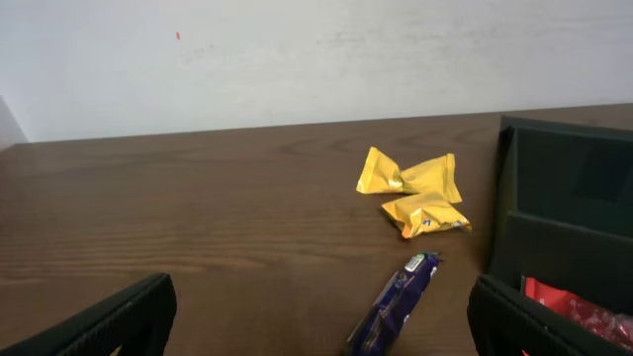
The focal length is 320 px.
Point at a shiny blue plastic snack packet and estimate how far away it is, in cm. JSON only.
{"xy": [370, 341], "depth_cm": 21.3}
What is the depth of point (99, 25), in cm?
51.2
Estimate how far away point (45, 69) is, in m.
0.545
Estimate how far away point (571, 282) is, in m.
0.251
